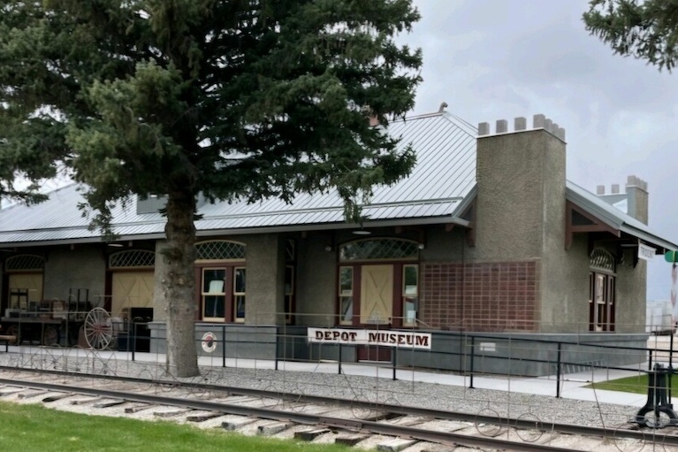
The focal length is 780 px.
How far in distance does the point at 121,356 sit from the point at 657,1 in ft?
53.9

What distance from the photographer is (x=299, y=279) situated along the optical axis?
20692 mm

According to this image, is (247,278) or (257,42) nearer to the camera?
(257,42)

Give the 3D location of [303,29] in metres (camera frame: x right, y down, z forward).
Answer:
(-0.63, -3.49, 13.85)

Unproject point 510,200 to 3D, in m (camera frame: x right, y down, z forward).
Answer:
(3.82, -0.57, 17.36)

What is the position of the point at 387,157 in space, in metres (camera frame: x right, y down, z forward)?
(0.94, -1.33, 15.08)

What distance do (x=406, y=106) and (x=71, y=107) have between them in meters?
6.13

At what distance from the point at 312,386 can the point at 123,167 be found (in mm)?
5066

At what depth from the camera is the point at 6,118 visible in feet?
46.7

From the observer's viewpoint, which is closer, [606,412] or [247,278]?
[606,412]

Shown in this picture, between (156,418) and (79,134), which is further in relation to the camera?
(79,134)

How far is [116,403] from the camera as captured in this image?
38.7 ft

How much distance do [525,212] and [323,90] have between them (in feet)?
20.8

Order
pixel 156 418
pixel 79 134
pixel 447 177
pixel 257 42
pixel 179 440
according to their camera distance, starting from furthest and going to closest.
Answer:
pixel 447 177 → pixel 257 42 → pixel 79 134 → pixel 156 418 → pixel 179 440

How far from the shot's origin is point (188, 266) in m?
15.3

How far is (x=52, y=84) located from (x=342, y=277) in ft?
28.9

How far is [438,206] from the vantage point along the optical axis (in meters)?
17.4

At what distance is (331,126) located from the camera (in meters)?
14.3

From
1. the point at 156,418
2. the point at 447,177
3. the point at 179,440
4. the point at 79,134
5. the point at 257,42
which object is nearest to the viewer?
the point at 179,440

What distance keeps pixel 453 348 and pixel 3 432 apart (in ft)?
34.3

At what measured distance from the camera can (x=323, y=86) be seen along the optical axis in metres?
12.9

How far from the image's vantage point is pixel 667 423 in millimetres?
10601

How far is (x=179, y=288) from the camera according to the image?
15233 millimetres
